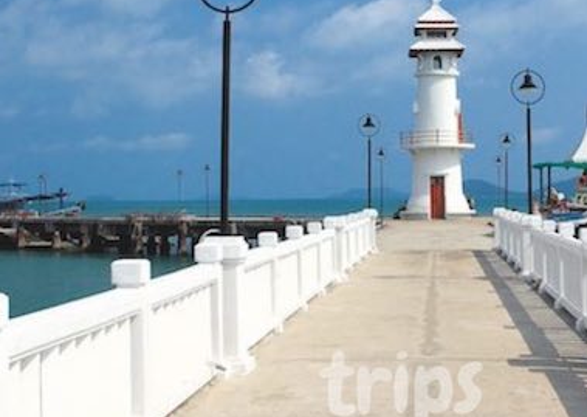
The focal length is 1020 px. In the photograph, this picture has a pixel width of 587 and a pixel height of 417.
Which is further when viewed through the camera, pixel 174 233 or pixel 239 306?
pixel 174 233

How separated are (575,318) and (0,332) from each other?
839 centimetres

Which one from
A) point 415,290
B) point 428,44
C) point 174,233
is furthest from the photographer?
point 174,233

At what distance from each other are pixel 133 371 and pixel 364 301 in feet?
26.4

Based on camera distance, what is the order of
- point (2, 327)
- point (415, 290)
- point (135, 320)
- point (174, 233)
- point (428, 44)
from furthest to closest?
1. point (174, 233)
2. point (428, 44)
3. point (415, 290)
4. point (135, 320)
5. point (2, 327)

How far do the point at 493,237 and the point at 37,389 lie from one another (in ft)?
86.8

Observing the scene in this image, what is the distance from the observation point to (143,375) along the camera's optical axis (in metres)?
6.28

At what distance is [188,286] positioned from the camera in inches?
295

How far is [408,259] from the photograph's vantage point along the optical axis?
22.7 m

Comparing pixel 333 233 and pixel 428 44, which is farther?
pixel 428 44

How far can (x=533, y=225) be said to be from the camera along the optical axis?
15.9m

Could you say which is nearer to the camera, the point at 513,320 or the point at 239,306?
the point at 239,306

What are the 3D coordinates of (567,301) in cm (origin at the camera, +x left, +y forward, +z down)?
(-321, 1177, 109)

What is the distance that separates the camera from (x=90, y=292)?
35414 mm

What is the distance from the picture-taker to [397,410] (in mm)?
7039

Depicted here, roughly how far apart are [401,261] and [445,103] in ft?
78.1

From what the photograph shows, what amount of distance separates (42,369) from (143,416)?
1521 millimetres

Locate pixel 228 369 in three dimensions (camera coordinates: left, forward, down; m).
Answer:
(0.52, 8.46, 1.31)

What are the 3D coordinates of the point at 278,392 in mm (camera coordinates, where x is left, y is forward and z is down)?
(107, 7839, 1393)

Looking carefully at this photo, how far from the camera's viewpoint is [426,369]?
8.44 metres

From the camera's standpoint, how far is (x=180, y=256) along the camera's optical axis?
6087 cm

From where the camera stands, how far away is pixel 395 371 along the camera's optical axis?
8513mm

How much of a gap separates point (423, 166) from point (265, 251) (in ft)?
114
